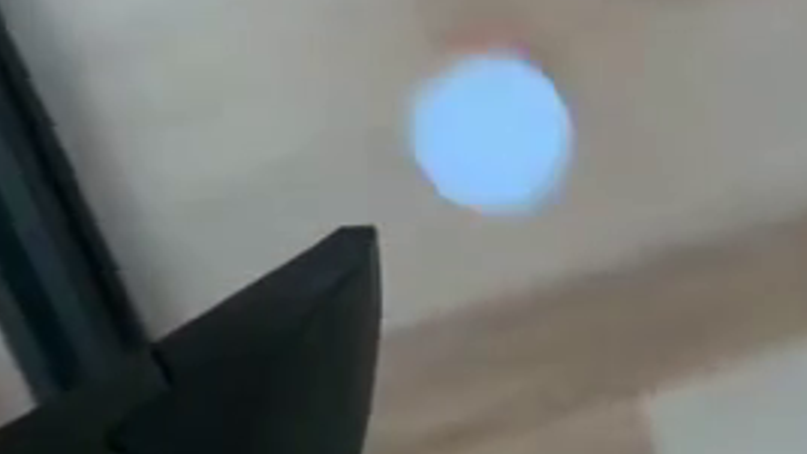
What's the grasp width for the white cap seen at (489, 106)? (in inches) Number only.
1.0
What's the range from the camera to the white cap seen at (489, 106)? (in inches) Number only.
6.3
